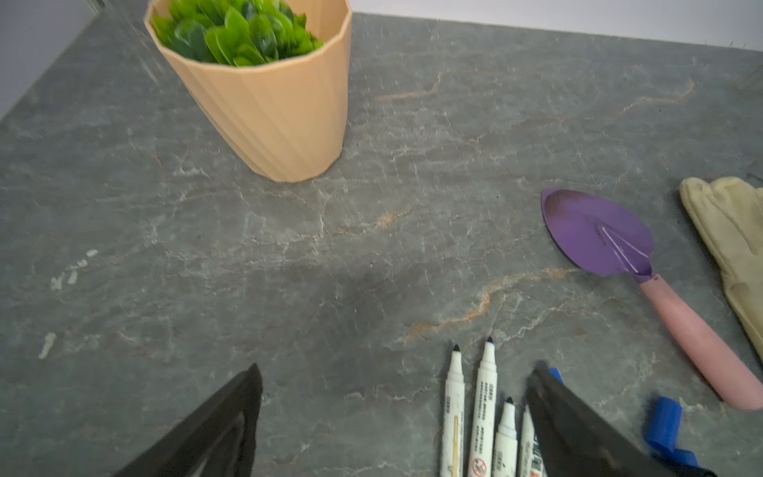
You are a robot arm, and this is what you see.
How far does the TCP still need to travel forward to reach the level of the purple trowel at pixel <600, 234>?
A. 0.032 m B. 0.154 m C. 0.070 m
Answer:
B. 0.154 m
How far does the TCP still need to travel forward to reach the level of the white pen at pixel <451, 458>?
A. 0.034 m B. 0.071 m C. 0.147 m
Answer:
A. 0.034 m
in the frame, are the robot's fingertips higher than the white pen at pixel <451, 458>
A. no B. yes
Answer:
B. yes
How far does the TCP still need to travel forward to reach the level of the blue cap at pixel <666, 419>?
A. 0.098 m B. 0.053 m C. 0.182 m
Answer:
B. 0.053 m
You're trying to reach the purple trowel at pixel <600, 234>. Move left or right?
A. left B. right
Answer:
B. right
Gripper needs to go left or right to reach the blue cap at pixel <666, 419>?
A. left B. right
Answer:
B. right
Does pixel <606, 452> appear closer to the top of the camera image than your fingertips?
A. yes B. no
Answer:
B. no
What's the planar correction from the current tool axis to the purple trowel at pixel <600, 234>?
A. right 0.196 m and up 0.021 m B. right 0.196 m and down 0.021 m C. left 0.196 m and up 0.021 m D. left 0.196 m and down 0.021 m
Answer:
B. right 0.196 m and down 0.021 m
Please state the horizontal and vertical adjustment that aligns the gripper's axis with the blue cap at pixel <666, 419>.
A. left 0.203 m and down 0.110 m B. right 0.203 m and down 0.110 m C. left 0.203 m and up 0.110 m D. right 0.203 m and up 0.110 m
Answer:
B. right 0.203 m and down 0.110 m
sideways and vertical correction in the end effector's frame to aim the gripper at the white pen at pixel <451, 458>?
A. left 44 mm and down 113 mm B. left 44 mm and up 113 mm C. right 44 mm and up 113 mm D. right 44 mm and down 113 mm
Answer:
D. right 44 mm and down 113 mm
